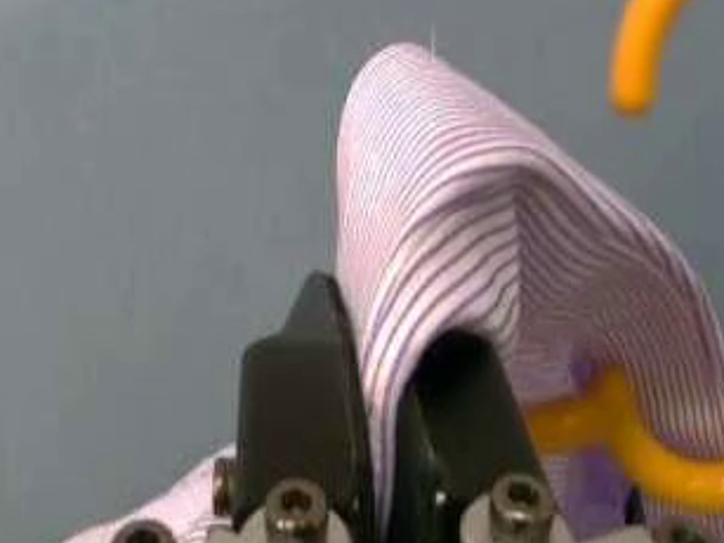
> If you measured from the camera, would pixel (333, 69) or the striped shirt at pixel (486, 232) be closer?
the striped shirt at pixel (486, 232)
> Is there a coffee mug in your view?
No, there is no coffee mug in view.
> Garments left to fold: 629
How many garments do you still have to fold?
629 garments
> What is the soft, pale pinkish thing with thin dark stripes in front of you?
It is a piece of striped fabric, probably a garment such as a shirt.
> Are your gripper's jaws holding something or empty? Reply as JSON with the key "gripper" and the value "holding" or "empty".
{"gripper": "holding"}
